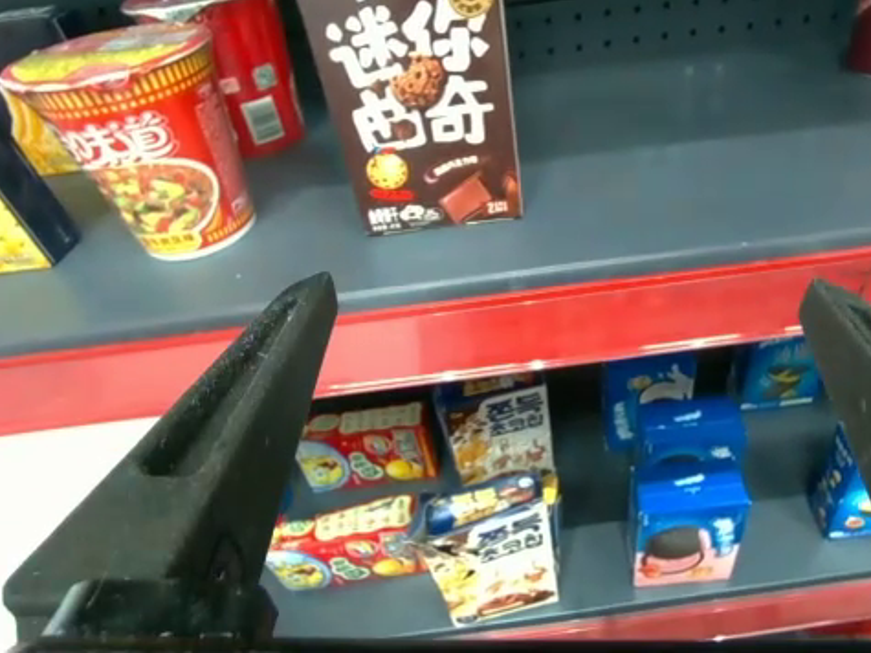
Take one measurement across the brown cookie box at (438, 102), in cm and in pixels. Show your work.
True span ≈ 8.6 cm
Edge pixels: (333, 115), (510, 94)
Span in the image = √((510 − 333)² + (115 − 94)²) = 178 px
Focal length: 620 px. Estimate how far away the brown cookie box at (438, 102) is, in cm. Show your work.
Depth = focal length × true span / span in the image = 620 × 8.6 / 178 = 30.0 cm
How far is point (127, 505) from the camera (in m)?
0.074
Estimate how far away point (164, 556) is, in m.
0.068
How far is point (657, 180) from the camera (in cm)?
36.7
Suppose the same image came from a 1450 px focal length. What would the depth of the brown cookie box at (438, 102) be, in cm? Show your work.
Depth = focal length × true span / span in the image = 1450 × 8.6 / 178 = 70.1 cm
